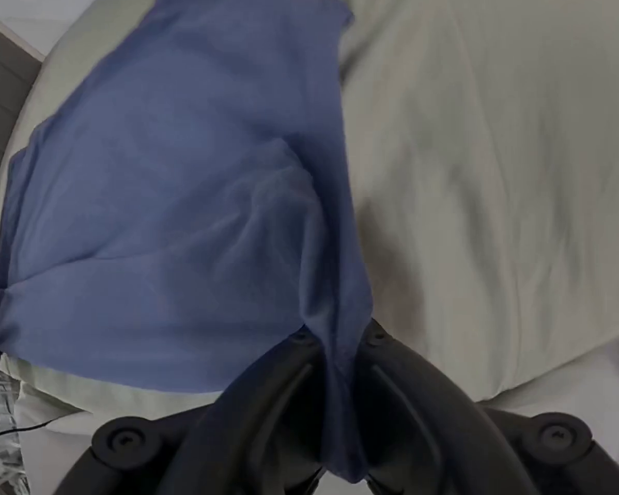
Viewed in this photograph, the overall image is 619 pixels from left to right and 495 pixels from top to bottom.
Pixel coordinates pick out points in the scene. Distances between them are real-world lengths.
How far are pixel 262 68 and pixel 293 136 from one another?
5.7 centimetres

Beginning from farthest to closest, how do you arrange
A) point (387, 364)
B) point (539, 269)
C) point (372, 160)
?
1. point (372, 160)
2. point (539, 269)
3. point (387, 364)

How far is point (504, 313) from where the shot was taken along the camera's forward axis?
103mm

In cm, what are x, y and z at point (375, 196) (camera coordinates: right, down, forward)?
(3.0, -2.3, 13.1)

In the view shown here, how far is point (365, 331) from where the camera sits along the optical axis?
93mm

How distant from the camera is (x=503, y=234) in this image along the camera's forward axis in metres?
0.107

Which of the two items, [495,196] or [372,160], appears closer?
[495,196]

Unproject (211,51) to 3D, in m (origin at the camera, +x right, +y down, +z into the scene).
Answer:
(-0.076, -0.138, 0.174)

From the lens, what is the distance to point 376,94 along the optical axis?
138mm

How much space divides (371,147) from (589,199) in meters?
0.111

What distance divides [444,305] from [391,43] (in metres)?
0.148

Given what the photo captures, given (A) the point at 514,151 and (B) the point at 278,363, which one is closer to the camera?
(B) the point at 278,363

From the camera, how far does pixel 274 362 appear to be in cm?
8.2

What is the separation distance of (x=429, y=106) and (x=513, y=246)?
0.262 ft

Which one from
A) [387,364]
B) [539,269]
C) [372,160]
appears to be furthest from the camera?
[372,160]

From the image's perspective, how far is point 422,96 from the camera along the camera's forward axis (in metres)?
0.129

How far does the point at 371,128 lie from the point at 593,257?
12.5 cm

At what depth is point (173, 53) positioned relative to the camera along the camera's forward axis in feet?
0.616

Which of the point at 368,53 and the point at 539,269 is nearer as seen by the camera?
the point at 539,269

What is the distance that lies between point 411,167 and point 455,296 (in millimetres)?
61

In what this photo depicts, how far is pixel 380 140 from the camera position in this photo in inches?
5.27

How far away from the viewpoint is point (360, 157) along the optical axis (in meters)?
0.136

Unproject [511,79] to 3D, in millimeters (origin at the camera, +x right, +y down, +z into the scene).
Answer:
(105, -85, 111)
